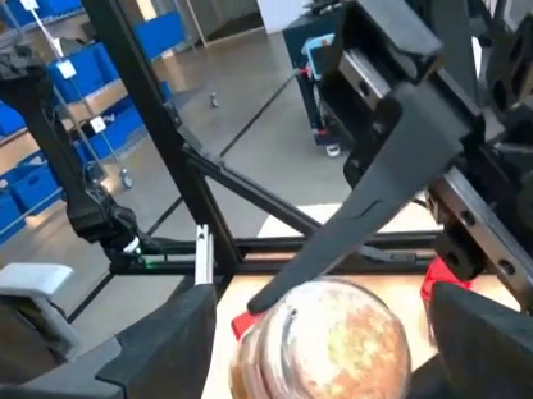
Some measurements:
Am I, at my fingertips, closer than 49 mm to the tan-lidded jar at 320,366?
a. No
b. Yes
b.

